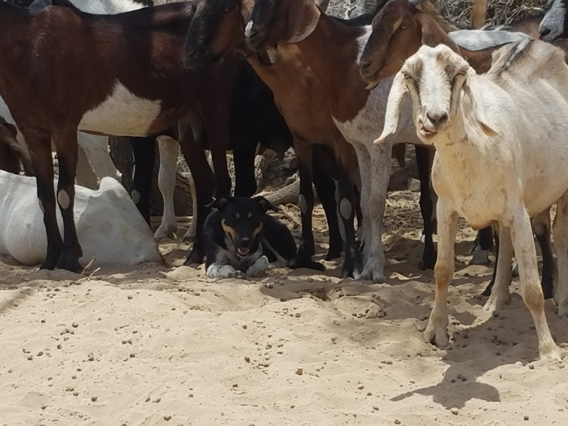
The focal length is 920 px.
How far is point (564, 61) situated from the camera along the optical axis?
5.99 metres

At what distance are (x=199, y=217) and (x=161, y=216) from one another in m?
2.51

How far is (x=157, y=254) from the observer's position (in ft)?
26.1

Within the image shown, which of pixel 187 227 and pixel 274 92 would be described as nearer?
pixel 274 92

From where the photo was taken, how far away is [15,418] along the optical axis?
14.3 ft

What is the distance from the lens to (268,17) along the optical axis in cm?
718

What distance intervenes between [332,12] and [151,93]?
527 cm

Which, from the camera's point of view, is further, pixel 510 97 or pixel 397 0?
pixel 397 0

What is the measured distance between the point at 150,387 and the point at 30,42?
155 inches

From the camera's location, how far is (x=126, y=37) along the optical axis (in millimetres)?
7961

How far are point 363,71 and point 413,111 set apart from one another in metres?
2.08

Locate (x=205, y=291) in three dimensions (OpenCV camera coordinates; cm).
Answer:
(-54, 55, 637)

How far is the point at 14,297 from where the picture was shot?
6230 millimetres

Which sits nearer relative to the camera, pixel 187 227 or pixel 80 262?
pixel 80 262

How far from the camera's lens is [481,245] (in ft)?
26.9

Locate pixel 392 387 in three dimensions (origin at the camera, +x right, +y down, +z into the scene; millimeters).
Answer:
(556, 900, 4746)

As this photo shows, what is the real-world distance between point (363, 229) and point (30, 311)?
3.06 metres

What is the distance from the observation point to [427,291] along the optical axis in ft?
21.6

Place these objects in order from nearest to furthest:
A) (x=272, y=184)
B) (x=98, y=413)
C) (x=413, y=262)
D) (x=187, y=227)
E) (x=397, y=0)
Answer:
(x=98, y=413) < (x=397, y=0) < (x=413, y=262) < (x=187, y=227) < (x=272, y=184)

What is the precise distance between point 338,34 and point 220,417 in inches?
167

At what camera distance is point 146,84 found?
7.96m

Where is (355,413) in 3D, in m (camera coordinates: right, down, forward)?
(0.34, 0.95, 4.34)

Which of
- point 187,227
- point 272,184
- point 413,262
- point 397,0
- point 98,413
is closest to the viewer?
point 98,413
